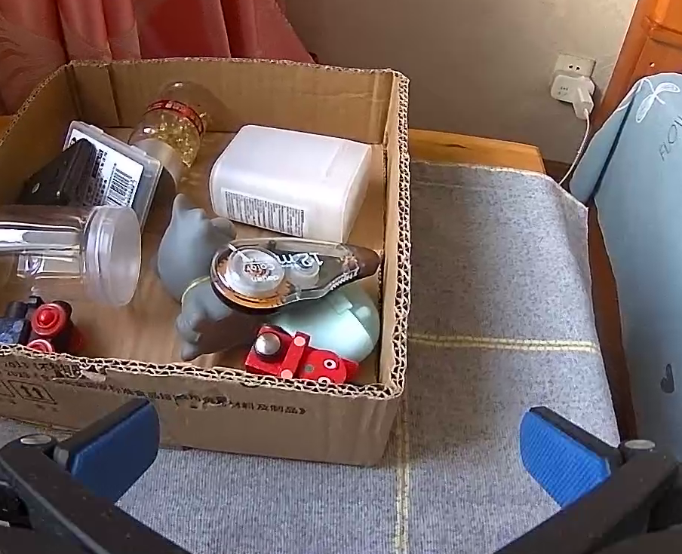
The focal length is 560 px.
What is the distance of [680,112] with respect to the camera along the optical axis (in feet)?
2.426

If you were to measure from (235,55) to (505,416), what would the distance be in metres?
0.656

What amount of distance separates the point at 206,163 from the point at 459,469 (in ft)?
0.844

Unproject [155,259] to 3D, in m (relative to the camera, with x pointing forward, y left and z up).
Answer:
(0.319, 0.109, 0.010)

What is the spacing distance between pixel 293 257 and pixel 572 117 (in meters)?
1.082

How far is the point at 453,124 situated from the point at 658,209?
54.1 centimetres

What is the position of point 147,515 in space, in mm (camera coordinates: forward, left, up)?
(239, 92, -113)

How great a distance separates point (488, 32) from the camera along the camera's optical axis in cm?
102.1

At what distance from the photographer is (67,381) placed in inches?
8.38

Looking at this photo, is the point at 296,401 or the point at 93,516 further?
the point at 296,401

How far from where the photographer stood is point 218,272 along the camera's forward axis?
10.00 inches

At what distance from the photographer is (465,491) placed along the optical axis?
0.257 metres

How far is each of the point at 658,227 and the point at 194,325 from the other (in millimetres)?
758

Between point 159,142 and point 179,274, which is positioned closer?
point 179,274

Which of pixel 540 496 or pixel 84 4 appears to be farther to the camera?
pixel 84 4

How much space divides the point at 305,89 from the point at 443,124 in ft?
2.863

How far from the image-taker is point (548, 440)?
115mm

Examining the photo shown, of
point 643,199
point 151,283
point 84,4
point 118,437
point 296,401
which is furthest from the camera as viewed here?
point 643,199

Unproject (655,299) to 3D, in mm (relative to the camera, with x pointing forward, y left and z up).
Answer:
(746, -468, -34)

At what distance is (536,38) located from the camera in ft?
3.335

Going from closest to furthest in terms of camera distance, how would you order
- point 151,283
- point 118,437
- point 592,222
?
point 118,437
point 151,283
point 592,222

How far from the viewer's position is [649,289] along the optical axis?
764 mm

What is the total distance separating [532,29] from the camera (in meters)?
1.005
